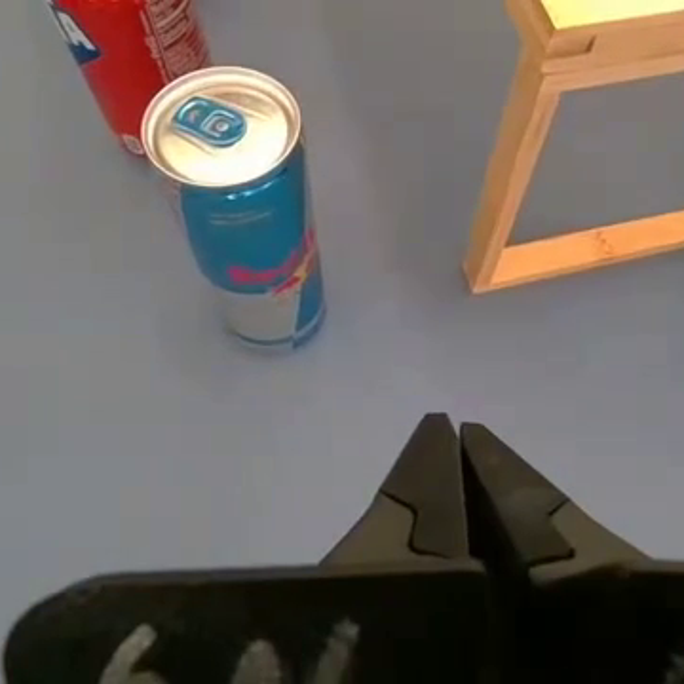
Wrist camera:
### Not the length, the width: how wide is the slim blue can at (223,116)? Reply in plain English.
In reality, the slim blue can at (223,116) is 1.7 inches wide.

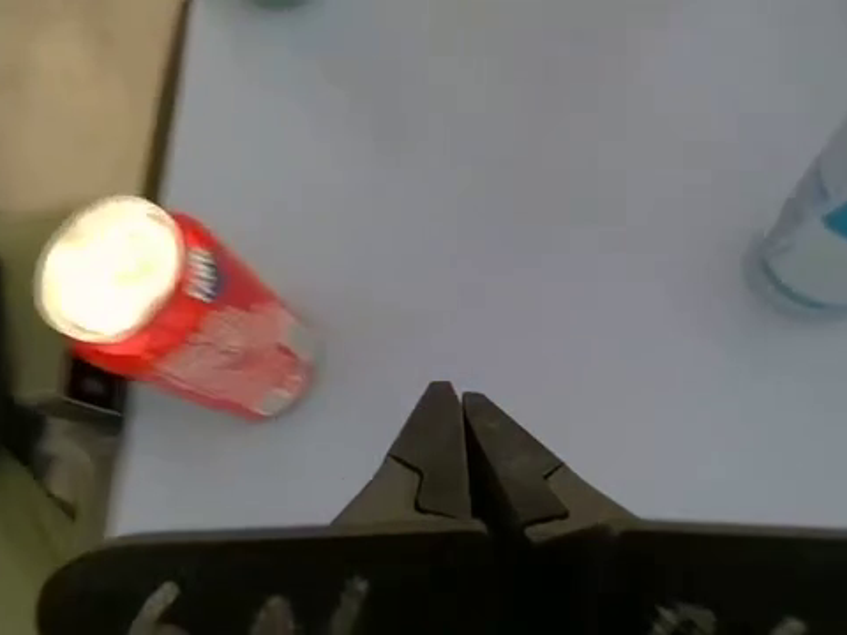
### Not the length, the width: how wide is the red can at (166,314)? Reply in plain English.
In reality, the red can at (166,314) is 2.3 inches wide.

